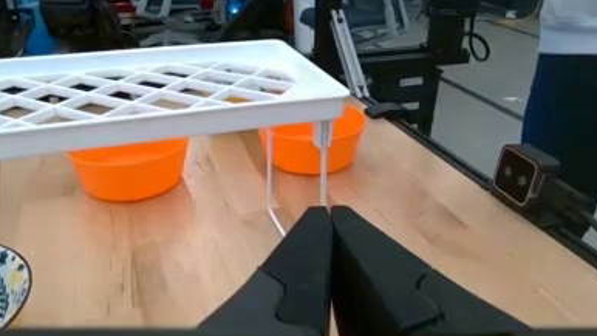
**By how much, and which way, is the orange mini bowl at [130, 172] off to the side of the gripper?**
left 5.9 in

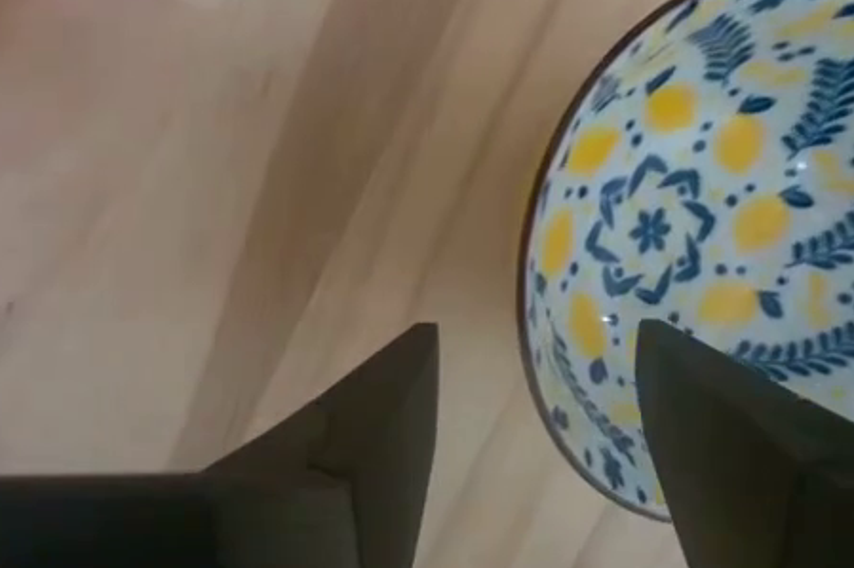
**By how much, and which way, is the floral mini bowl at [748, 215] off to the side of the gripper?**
right 2.5 in

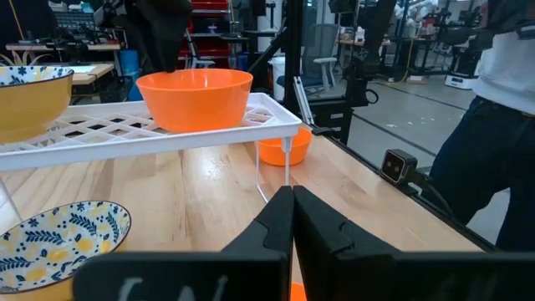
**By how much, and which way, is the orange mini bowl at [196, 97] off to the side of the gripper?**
left 3.0 in

